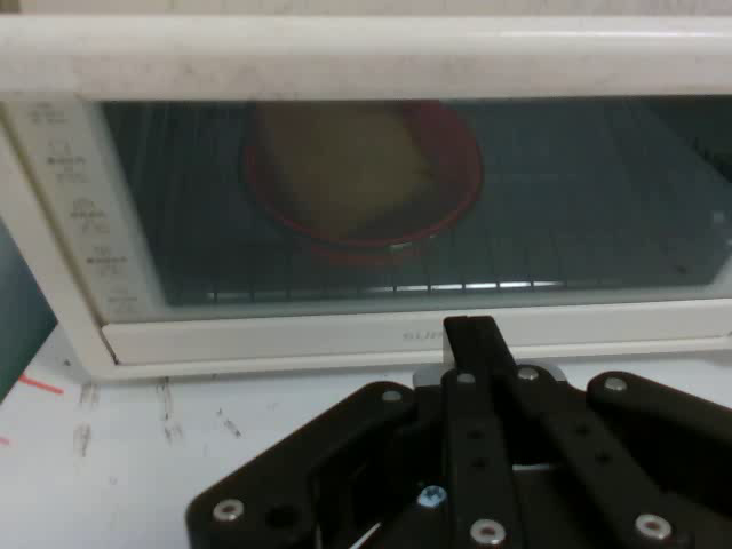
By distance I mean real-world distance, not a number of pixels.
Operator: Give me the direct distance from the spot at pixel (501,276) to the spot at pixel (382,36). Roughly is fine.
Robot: 9 inches
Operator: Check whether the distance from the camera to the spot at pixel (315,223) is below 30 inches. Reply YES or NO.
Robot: YES
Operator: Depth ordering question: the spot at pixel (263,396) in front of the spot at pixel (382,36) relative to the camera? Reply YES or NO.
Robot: NO
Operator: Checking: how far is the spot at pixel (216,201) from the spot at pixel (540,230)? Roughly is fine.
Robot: 7 inches
